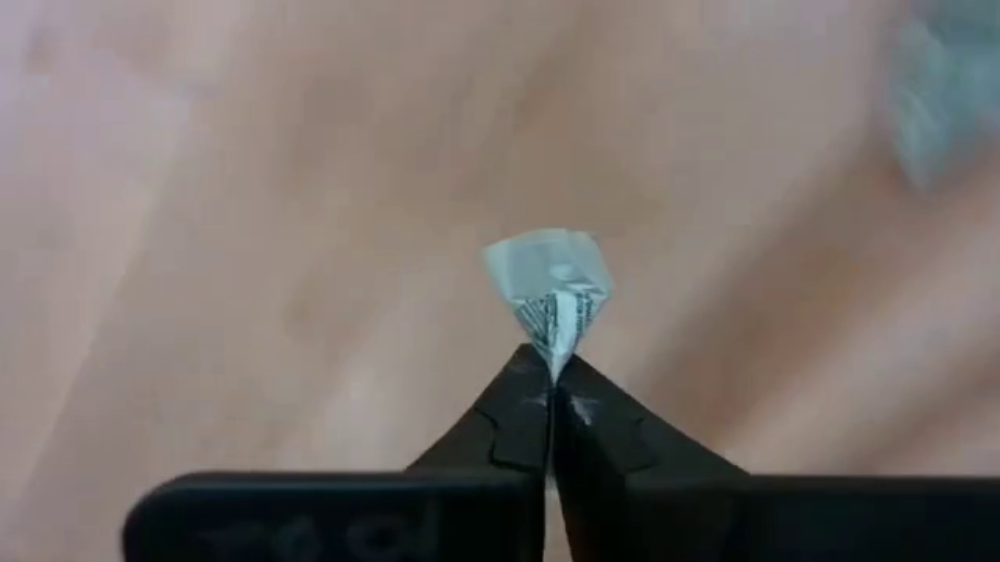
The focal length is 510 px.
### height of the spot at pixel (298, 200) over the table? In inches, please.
Approx. 0.0 inches

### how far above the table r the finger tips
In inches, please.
Approx. 1.1 inches

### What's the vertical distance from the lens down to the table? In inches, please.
Approx. 4.9 inches

